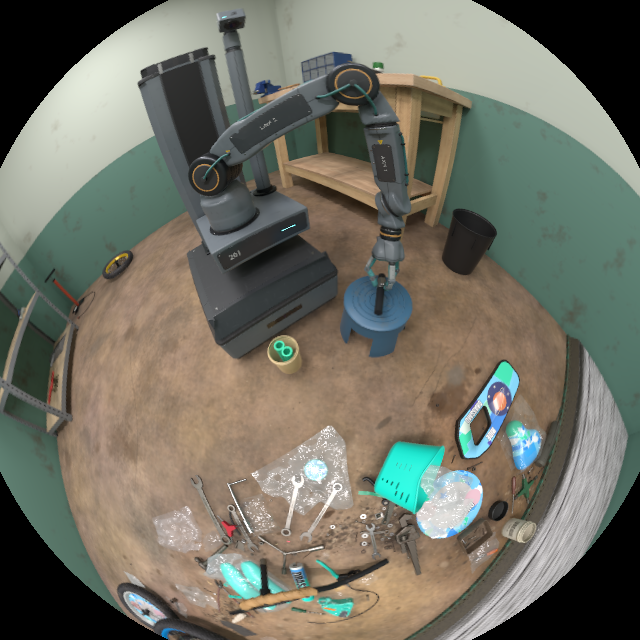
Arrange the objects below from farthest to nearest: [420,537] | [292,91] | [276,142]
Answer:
[276,142], [420,537], [292,91]

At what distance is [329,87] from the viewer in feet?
0.732

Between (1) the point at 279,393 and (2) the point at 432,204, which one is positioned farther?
(2) the point at 432,204

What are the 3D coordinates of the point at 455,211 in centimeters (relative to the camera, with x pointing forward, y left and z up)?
(79.5, -65.7, 52.6)

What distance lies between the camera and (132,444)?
56.4 centimetres

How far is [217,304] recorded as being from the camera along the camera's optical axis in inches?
23.26

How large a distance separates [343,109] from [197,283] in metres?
1.023

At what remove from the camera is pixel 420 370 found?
0.684 meters

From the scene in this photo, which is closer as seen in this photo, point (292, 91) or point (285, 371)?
point (292, 91)

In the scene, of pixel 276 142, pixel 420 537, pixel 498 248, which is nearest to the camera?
pixel 420 537

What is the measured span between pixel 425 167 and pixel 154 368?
186.7cm

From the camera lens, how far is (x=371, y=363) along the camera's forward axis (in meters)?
0.719

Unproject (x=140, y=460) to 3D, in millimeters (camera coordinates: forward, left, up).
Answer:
(529, 759, -594)

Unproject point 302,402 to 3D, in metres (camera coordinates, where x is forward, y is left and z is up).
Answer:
(0.666, 0.058, -0.272)

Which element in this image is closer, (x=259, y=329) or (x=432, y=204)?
(x=259, y=329)

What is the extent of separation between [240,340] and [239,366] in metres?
0.155

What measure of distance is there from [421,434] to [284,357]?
0.513 metres

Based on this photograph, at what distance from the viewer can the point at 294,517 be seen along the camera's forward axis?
0.453 meters

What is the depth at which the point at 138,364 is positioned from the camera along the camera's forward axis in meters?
0.783

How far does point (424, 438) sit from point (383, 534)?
1.147ft

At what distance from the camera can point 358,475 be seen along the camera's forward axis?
520 millimetres

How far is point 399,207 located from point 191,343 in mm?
931

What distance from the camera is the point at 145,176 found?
1151mm
